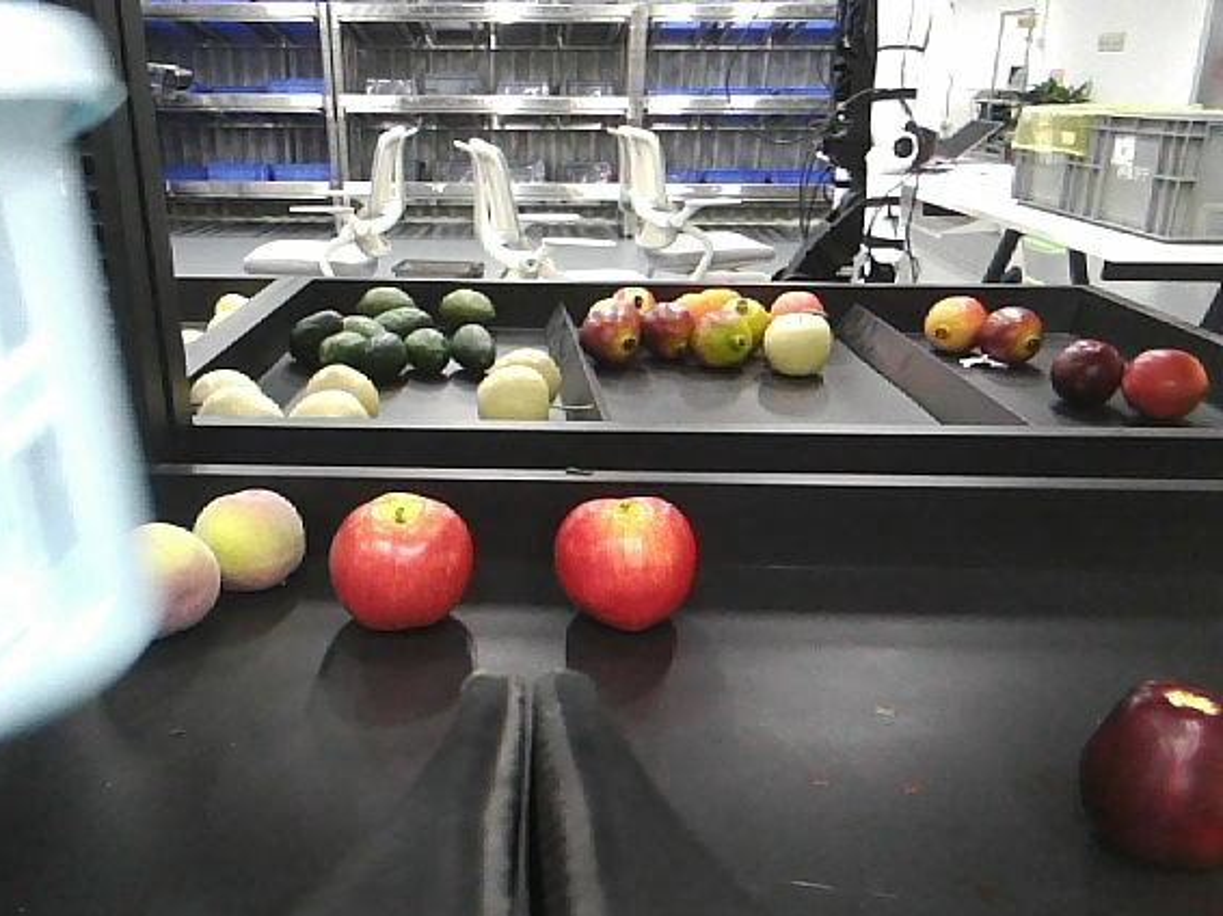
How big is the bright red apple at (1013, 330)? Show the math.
Actual size ~ 7.2 cm
Endpoints: (999, 359), (1025, 307)
Size in pixels = sqrt((1025 - 999)**2 + (359 - 307)**2) = 58 px
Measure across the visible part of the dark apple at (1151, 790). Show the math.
Actual size ~ 8.2 cm
Endpoints: (1151, 681), (1151, 860)
Size in pixels = 860 - 681 = 179 px
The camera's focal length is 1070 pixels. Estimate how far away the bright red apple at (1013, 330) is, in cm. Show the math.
Depth = focal length * actual size / size in pixels = 1070 * 7.2 / 58 = 132.8 cm
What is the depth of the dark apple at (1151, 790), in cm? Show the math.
Depth = focal length * actual size / size in pixels = 1070 * 8.2 / 179 = 49.0 cm
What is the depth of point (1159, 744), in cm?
49.0
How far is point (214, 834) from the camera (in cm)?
53.6
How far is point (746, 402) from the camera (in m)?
1.234
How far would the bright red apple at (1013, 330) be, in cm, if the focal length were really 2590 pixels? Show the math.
Depth = focal length * actual size / size in pixels = 2590 * 7.2 / 58 = 321.5 cm
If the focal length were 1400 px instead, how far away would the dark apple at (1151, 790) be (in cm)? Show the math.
Depth = focal length * actual size / size in pixels = 1400 * 8.2 / 179 = 64.1 cm
